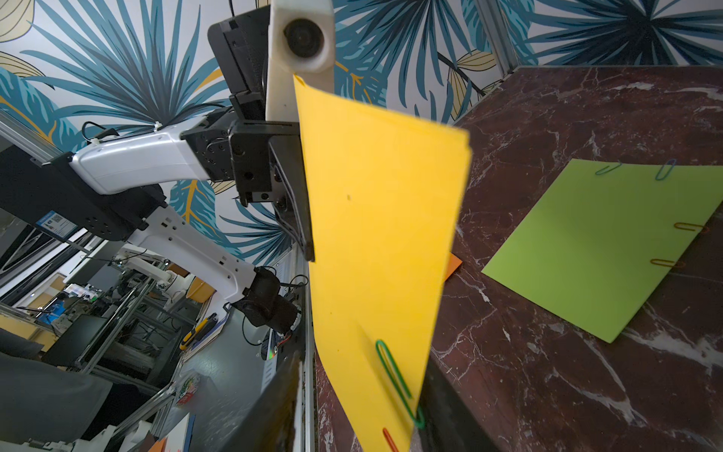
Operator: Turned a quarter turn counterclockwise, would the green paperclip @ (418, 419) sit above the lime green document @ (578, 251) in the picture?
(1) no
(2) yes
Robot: (1)
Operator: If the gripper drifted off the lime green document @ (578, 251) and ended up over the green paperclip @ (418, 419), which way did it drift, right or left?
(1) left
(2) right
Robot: (1)
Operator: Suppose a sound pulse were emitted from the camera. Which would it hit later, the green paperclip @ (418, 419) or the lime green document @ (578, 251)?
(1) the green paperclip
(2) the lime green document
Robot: (2)
